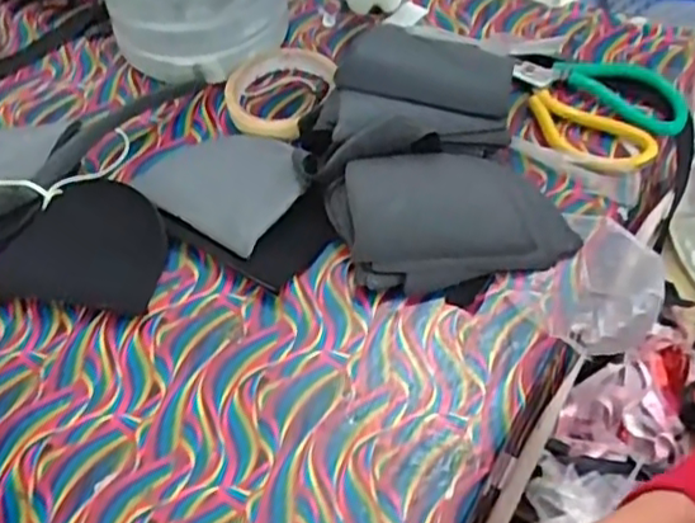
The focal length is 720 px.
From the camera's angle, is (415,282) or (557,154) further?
(557,154)

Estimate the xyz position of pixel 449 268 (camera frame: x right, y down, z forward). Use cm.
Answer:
(6.6, 0.5, 46.6)

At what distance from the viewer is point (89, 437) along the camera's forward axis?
1.381ft

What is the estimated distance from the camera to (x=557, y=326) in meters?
0.45

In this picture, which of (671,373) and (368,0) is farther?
(671,373)

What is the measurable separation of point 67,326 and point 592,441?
33.20 inches

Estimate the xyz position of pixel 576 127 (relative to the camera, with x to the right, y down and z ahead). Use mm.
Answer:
(178, -104, 559)

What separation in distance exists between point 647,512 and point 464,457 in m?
0.13

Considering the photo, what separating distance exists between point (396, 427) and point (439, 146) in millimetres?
213

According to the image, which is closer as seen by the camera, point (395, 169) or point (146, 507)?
point (146, 507)

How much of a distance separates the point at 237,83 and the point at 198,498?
1.100 feet

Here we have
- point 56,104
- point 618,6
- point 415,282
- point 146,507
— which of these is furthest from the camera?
point 618,6

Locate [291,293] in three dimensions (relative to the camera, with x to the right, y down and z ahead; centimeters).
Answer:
(-3.8, 2.2, 47.7)

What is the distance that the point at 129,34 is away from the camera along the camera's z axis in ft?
1.97

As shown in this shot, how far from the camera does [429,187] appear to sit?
47.4 cm

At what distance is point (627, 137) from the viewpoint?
0.54 m

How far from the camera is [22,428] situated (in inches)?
16.73

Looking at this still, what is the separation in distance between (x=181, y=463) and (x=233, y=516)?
4.4cm

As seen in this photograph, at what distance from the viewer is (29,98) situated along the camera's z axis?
2.012 ft

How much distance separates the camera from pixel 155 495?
39.8 cm

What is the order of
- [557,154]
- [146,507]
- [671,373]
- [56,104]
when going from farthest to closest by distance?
[671,373] > [56,104] > [557,154] > [146,507]

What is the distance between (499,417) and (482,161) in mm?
192

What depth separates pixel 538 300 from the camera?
1.517 ft
